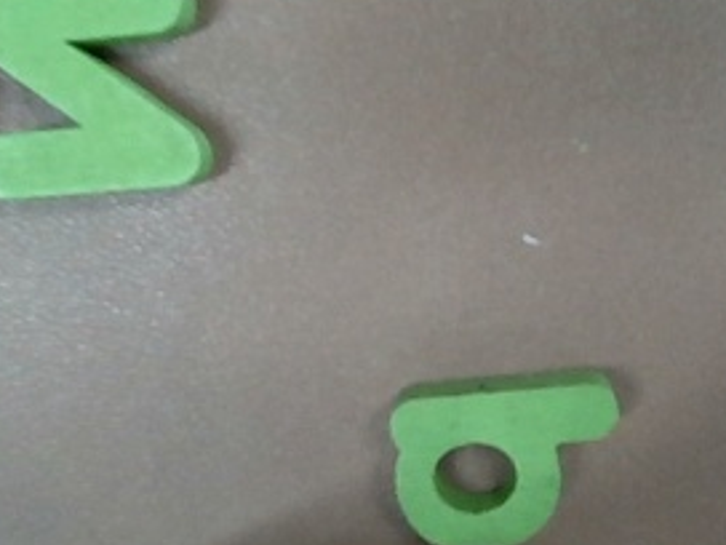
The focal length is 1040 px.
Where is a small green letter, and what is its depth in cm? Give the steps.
Pixel: (524, 418)
Opposite edges: (500, 377), (515, 542)
Apparent span = √((515 - 500)² + (542 - 377)²) = 166 px
Real span ≈ 2.4 cm
Depth = focal length × real span / apparent span = 1040 × 2.4 / 166 = 15.0 cm
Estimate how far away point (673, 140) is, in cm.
14.7
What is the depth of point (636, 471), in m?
0.157
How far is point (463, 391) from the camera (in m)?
0.149
